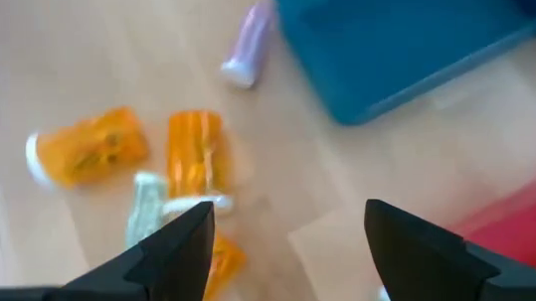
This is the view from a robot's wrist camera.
How wide does the orange white-capped bottle at (76, 155) measure? Use a full sentence.
=> To fit around the orange white-capped bottle at (76, 155), the fingers should spread 1.7 inches.
Compute the depth of the white cap at (239, 73) in camera coordinates. Use a full sentence.
=> In this image, the depth of the white cap at (239, 73) is roughly 9.8 inches.
distance from camera to the orange white-capped bottle at (76, 155)? Use a full sentence.
=> From where the picture was taken, the orange white-capped bottle at (76, 155) is about 8.7 inches away.
